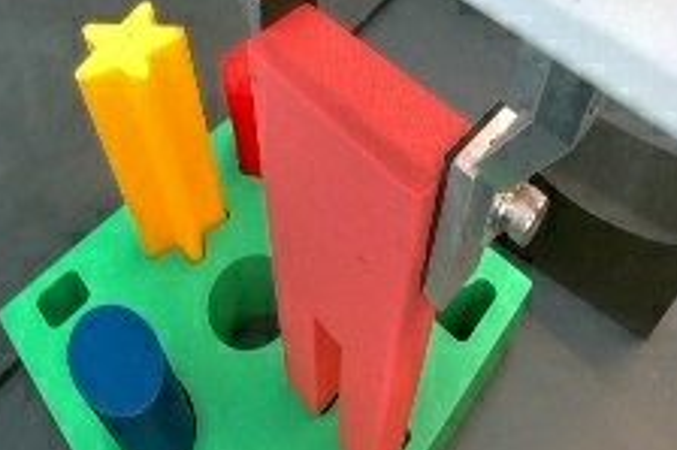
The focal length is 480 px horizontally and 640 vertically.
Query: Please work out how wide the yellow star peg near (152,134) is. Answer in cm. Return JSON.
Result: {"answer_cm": 5.2}
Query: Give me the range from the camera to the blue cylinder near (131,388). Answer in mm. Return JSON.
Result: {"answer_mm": 201}
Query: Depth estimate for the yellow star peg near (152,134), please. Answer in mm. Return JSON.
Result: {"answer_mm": 239}
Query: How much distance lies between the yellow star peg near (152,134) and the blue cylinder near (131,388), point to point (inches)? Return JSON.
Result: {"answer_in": 3.9}
